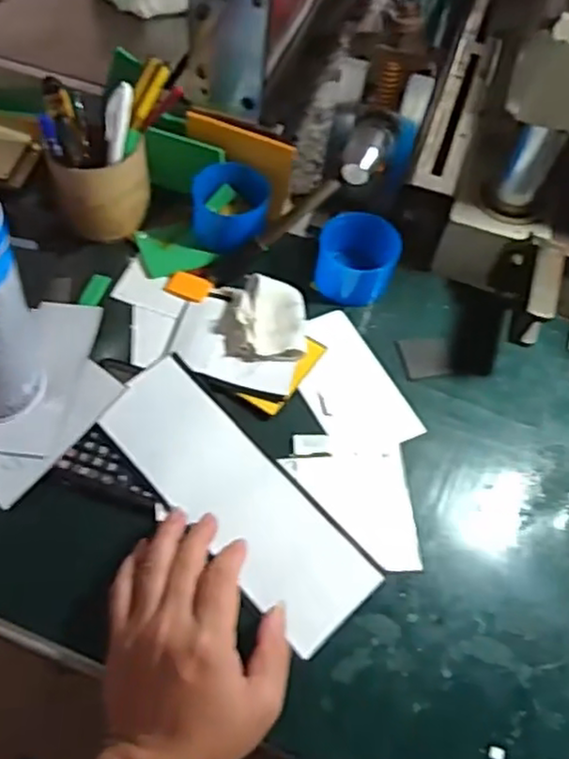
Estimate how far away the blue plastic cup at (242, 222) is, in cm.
60.5
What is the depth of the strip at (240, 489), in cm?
49.6
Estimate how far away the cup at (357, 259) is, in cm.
59.2
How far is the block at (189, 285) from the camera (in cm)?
59.6
